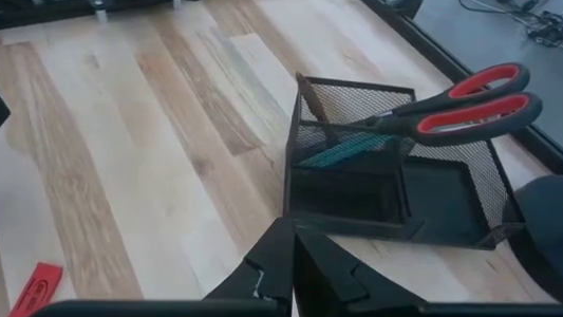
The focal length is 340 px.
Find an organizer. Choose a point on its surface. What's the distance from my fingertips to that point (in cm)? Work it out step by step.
Where the fingertips would meet: at (291, 230), depth ≈ 10.9 cm
Organizer: at (376, 186), depth ≈ 34.7 cm
Ahead = object depth - fingertip depth = 34.7 - 10.9 = 23.8 cm
Right of the fingertips ≈ 10.9 cm
Down from the fingertips ≈ -0.4 cm
Distance = √(ahead² + right² + down²) = √(23.8² + 10.9² + (-0.4)²) = 26.2 cm
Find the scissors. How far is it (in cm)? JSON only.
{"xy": [472, 113], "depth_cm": 21.5}
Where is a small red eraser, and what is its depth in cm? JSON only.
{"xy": [36, 296], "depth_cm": 25.9}
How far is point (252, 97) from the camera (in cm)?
41.9
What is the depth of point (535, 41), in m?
2.348
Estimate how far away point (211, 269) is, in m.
0.297
